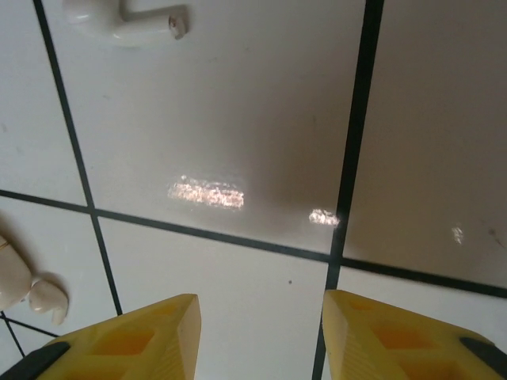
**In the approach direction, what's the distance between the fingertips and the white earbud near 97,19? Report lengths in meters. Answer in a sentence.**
Counting only the direction the gripper points, the white earbud near 97,19 is ahead of the jaw tips by 0.029 meters.

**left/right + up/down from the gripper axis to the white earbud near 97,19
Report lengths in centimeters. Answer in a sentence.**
The sideways and vertical offset from the gripper's axis to the white earbud near 97,19 is 4.5 centimeters to the left and 7.7 centimeters up.

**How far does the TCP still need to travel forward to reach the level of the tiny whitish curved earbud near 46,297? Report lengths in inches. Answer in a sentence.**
Ignoring sideways offset, the tiny whitish curved earbud near 46,297 is ahead of the fingertips along the gripper's pointing direction by 2.0 inches.

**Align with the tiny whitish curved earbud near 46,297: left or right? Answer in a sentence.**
The side of the gripper that the tiny whitish curved earbud near 46,297 is on is the left.

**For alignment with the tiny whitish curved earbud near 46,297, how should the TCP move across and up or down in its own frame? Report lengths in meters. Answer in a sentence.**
The sideways and vertical offset from the gripper's axis to the tiny whitish curved earbud near 46,297 is 0.109 meters to the left and 0.047 meters down.

